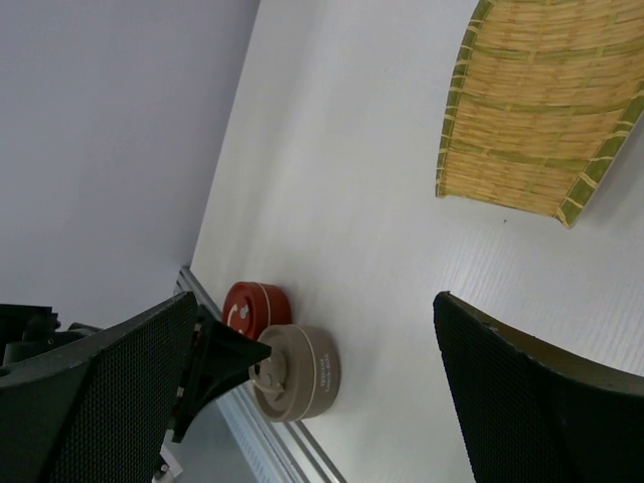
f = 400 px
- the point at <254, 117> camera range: 80.1 cm
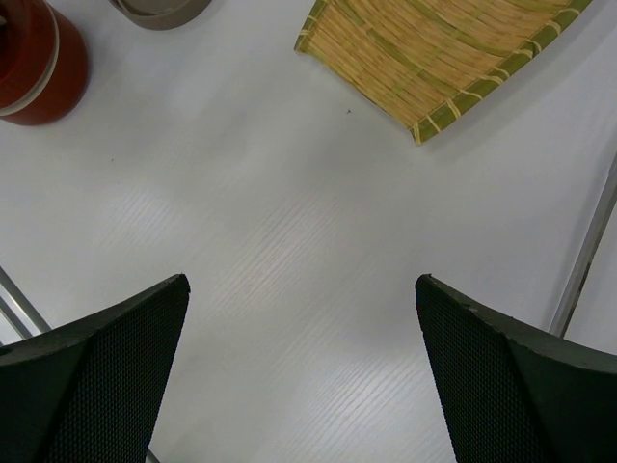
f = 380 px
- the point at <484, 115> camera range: 28.6 cm
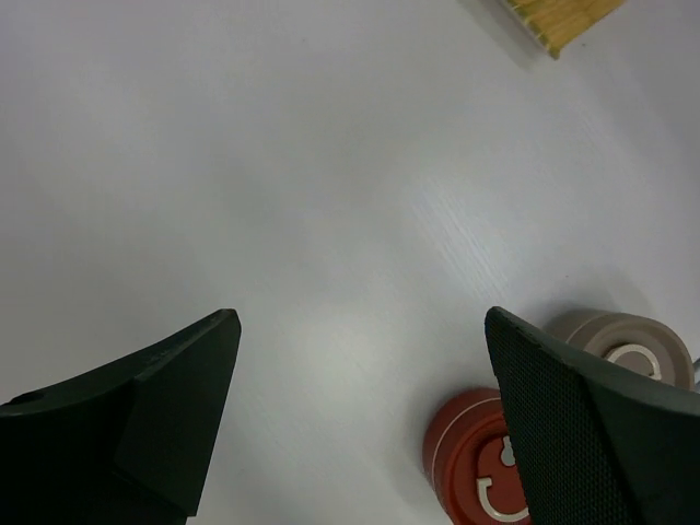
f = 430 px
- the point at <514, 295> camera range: 39.9 cm
